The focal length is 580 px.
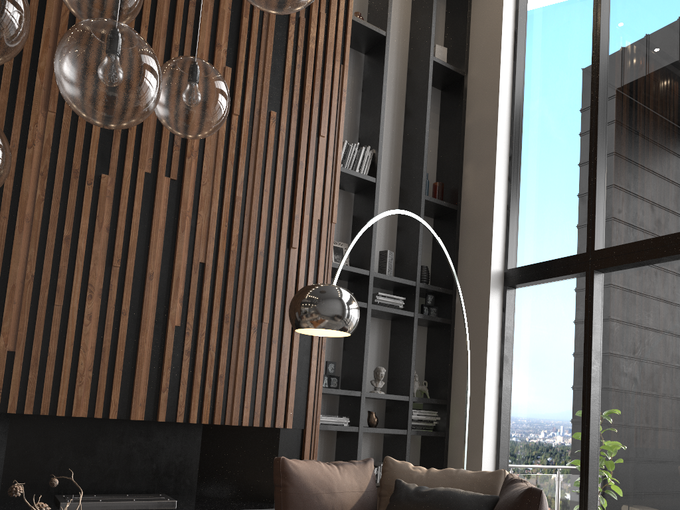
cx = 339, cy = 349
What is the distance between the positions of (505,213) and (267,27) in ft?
8.25

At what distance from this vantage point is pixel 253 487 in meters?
4.24

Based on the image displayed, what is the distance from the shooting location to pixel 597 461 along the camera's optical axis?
432 centimetres

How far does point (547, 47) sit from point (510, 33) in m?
0.41

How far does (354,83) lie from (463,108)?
1091mm

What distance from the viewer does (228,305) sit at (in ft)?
13.3

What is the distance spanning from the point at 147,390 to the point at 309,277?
4.77ft

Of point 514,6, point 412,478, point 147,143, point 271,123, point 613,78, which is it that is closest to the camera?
point 412,478

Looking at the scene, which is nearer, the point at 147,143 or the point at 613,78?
the point at 147,143

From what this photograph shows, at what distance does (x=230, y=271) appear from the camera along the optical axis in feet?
13.3

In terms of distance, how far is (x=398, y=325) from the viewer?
5.33m

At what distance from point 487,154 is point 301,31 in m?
1.96

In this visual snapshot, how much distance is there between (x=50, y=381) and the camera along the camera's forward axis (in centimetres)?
344

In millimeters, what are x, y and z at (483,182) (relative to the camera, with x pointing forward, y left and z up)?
(5308, -1313, 1522)

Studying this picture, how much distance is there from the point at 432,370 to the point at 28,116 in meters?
3.78

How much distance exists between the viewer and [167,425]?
13.9 feet

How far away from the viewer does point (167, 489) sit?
4.22 meters

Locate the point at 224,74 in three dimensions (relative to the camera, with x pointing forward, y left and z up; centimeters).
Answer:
(412, 82, 195)

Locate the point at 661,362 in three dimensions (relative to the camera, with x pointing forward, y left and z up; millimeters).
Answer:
(4010, -2215, -87)

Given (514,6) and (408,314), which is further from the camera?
(514,6)

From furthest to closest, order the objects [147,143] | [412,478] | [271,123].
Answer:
[271,123] > [147,143] > [412,478]

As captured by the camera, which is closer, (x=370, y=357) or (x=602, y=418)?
(x=602, y=418)

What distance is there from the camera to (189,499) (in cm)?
411
